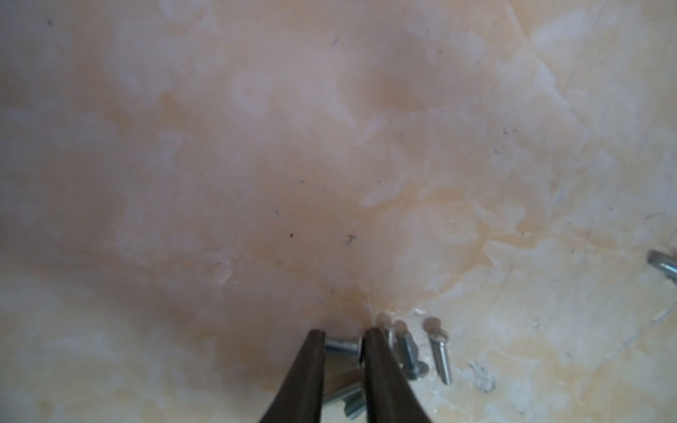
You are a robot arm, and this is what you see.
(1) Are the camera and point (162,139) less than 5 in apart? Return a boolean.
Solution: True
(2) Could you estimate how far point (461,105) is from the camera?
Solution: 3.8 in.
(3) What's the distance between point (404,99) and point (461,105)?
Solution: 0.9 in.
